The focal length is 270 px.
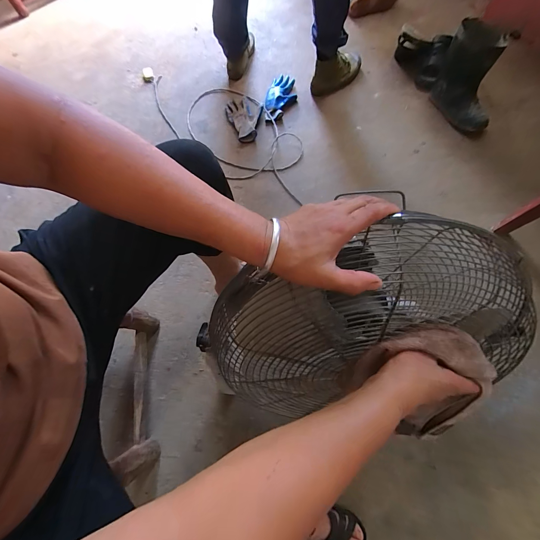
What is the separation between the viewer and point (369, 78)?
1112 mm

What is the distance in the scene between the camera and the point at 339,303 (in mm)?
413

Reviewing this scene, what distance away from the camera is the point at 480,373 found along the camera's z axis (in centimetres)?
32.7

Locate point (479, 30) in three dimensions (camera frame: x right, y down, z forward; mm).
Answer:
(643, -737, 837)

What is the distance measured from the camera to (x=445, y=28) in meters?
1.265

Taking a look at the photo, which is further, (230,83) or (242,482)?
(230,83)

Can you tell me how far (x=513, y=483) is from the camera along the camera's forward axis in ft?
2.044

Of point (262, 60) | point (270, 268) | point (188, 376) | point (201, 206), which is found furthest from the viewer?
point (262, 60)

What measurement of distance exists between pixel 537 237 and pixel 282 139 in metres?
0.851

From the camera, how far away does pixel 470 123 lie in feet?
3.198

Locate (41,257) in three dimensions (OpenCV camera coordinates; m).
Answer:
(-0.313, -0.017, 0.372)

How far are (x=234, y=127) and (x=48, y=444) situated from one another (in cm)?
103.2

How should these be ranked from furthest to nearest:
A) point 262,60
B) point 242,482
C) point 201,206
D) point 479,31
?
point 262,60, point 479,31, point 201,206, point 242,482

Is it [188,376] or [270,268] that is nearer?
[270,268]

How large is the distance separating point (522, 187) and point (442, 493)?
35.85 inches

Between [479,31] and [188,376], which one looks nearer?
[188,376]

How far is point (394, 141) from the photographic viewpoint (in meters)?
0.982

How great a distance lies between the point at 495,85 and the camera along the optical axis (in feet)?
3.558

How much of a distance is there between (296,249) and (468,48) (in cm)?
110.0

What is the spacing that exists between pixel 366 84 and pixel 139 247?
3.665 ft

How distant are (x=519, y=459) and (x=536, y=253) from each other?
560 millimetres

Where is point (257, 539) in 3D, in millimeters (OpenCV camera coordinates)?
(-8, 184, 186)

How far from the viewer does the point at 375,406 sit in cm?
26.2
